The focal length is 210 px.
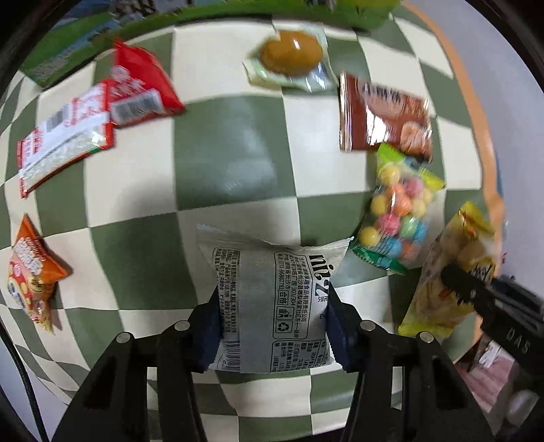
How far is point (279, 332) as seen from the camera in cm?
9.8

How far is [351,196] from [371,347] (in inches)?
4.53

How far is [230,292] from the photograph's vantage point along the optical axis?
0.315 feet

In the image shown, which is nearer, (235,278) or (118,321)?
(235,278)

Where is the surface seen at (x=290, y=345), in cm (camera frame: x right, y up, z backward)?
(0.7, -5.3, -9.9)

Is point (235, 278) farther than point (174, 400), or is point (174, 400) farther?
point (235, 278)

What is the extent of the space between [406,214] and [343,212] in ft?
0.16

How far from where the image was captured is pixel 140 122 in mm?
128

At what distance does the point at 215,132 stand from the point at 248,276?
10.7cm

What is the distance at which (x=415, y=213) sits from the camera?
13.7 cm

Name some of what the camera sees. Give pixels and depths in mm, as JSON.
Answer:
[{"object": "grey snack packet", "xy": [272, 302], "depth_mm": 98}]

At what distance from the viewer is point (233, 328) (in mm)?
95

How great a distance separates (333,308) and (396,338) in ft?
0.11

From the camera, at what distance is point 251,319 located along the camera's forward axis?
96mm

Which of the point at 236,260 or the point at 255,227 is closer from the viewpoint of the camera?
the point at 236,260

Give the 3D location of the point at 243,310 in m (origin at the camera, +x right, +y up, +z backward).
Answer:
(-0.016, -0.033, -0.096)

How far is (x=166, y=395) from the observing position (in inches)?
1.72

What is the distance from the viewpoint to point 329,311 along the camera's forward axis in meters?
0.10
